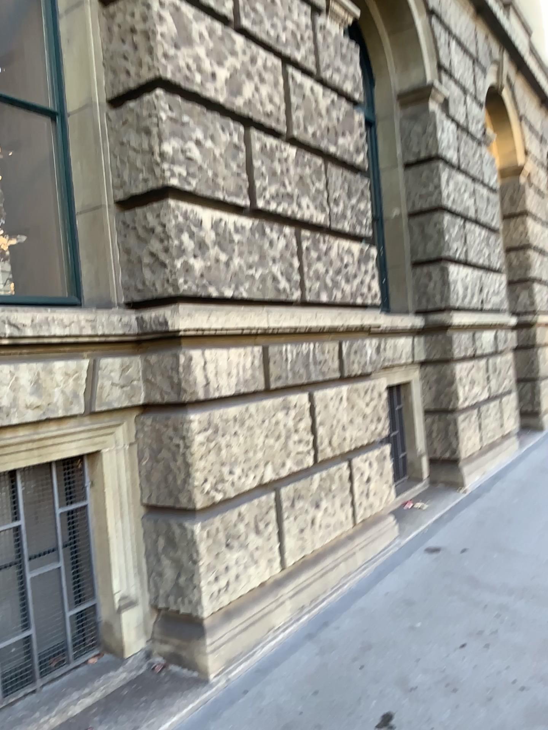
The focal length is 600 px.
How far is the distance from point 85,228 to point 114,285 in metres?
0.36

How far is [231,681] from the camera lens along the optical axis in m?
2.80

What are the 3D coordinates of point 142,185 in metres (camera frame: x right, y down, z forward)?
(-0.62, -0.82, 2.90)

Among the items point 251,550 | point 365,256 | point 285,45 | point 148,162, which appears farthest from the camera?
point 365,256

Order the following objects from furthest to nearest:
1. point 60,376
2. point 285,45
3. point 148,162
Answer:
1. point 285,45
2. point 148,162
3. point 60,376

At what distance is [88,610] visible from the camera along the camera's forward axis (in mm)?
2895

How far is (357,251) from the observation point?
172 inches

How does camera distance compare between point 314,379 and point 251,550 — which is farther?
point 314,379

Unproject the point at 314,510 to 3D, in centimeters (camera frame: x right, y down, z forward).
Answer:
(25, 94, 369)

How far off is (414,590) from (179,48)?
3276 millimetres

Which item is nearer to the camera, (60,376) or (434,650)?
(60,376)

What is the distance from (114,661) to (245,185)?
2534 mm

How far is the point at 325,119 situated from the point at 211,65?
3.98 ft

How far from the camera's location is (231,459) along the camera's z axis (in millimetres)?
3086

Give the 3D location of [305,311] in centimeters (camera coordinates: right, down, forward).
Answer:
(20, -28, 372)

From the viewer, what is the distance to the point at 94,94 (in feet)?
9.91

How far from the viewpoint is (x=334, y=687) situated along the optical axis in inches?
107

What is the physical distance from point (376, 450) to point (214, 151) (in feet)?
7.94

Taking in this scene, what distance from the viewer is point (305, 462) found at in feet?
11.9

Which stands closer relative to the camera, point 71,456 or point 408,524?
point 71,456

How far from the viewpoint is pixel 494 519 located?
477cm

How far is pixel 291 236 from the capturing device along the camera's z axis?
12.0ft

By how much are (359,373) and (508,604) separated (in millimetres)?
1713
